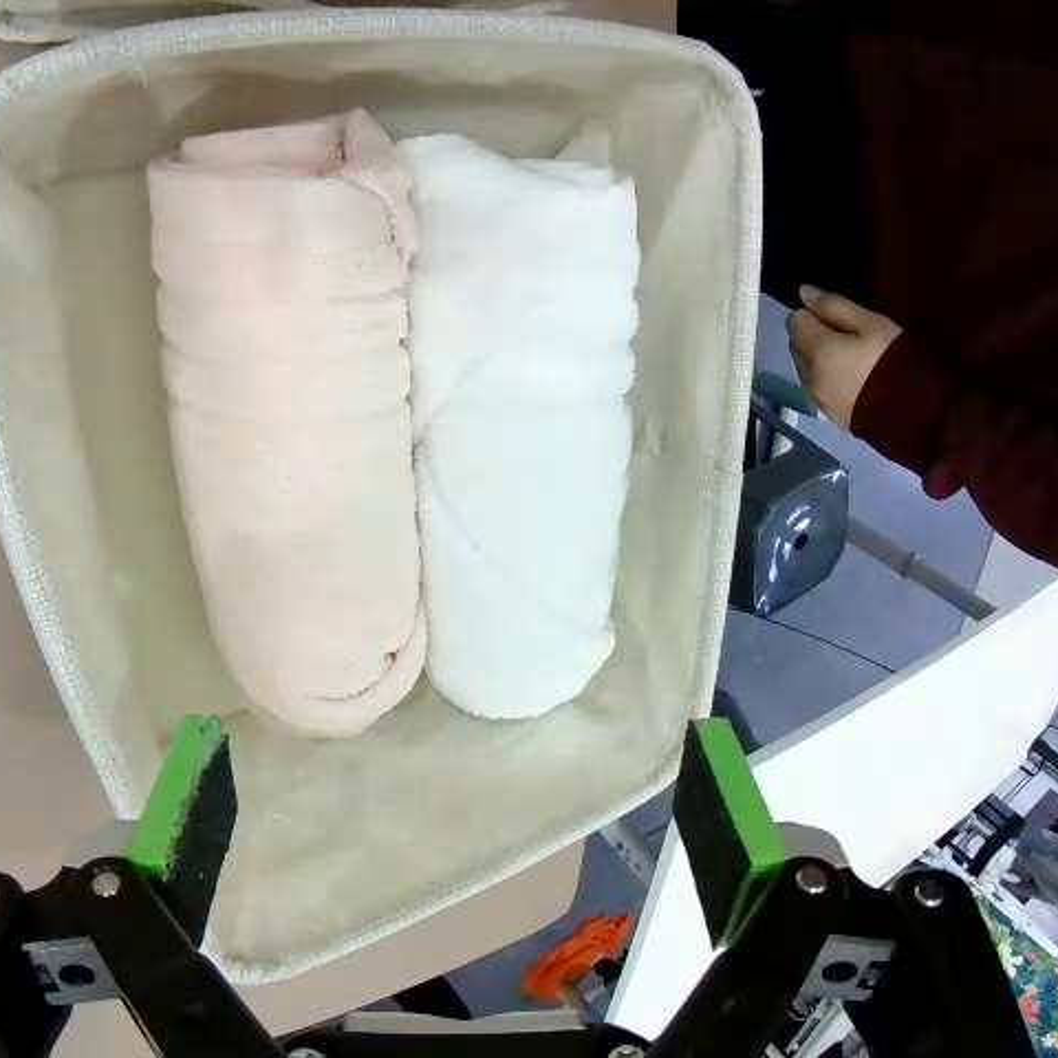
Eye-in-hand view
1. For my lab report, what is the width of the pale pink rolled terry towel? (in centimetres) Answer in JSON.
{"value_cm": 7.6}
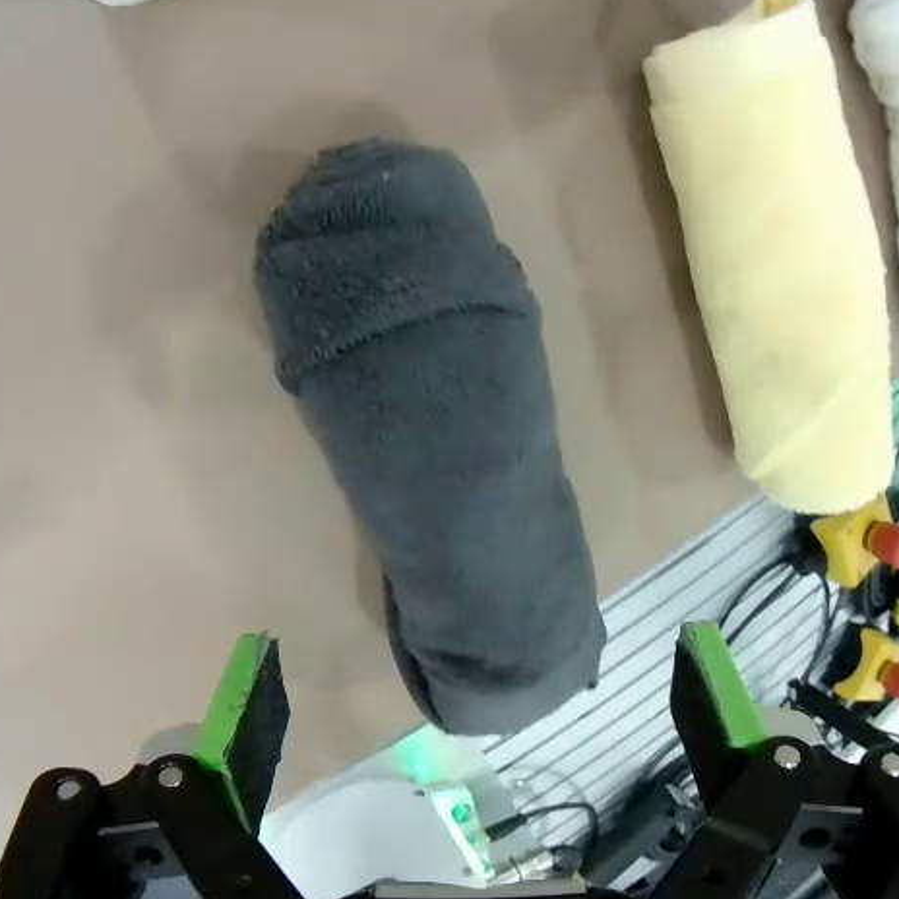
2. For my lab report, what is the width of the dark grey towel? (in centimetres) Answer in JSON.
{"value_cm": 6.9}
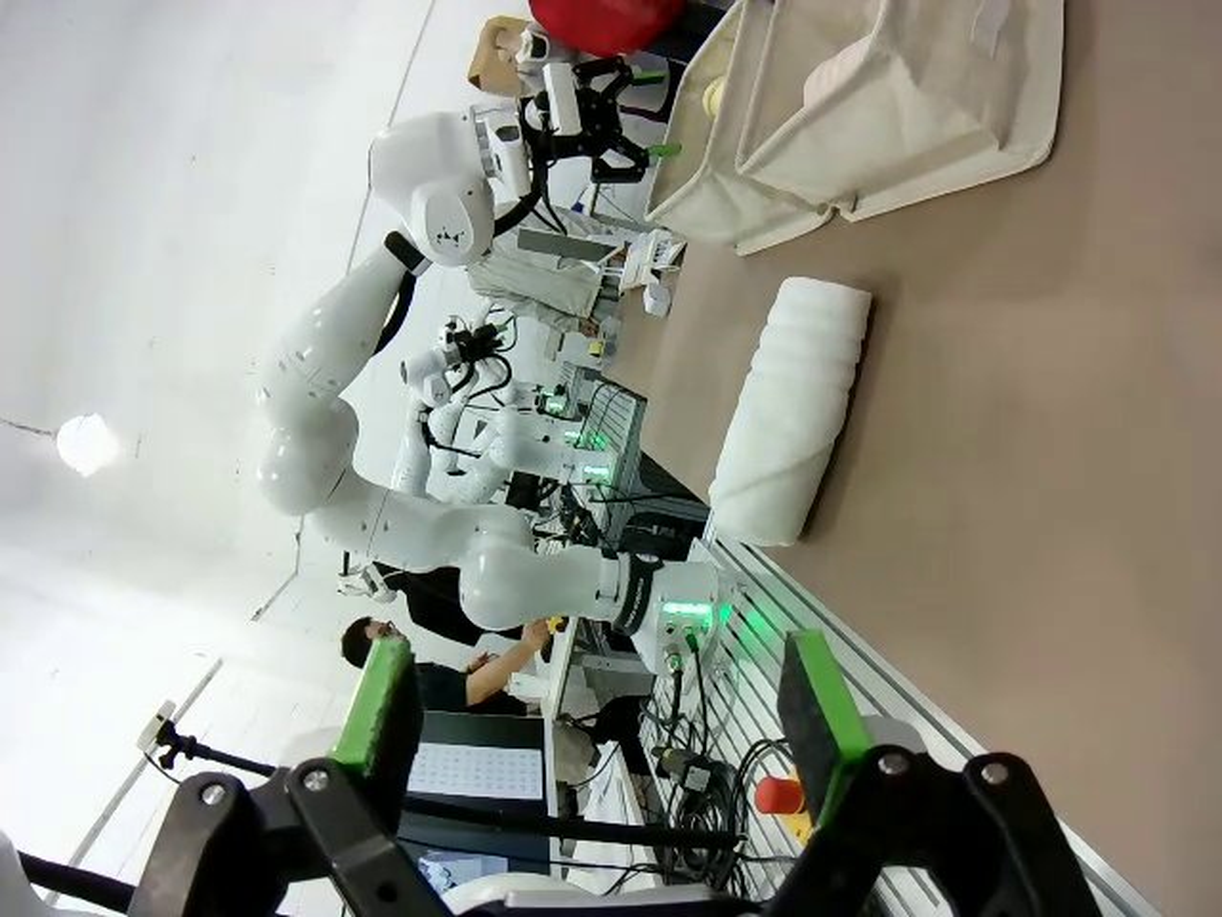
3. For my lab report, what is the width of the white roll? (in centimetres) Answer in JSON.
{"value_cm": 8.5}
